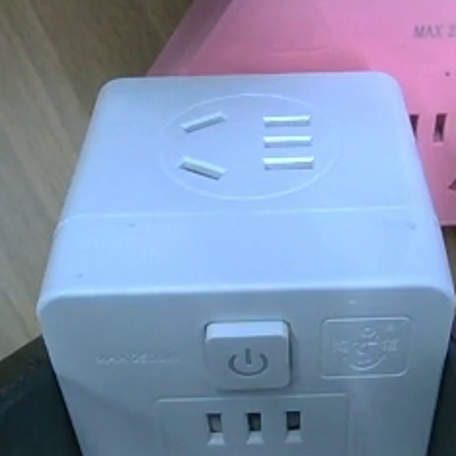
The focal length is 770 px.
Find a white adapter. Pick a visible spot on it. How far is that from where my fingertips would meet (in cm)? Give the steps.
Where the fingertips would meet: at (259, 327), depth ≈ 14.9 cm
White adapter: at (250, 295), depth ≈ 10.3 cm
Ahead = object depth - fingertip depth = 10.3 - 14.9 = -4.6 cm
Right of the fingertips ≈ 0.0 cm
Down from the fingertips ≈ -1.0 cm
Distance = √(ahead² + right² + down²) = √((-4.6)² + 0.0² + (-1.0)²) = 4.7 cm
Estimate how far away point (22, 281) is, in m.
0.211
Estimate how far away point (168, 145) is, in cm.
12.4
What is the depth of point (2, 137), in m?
0.211
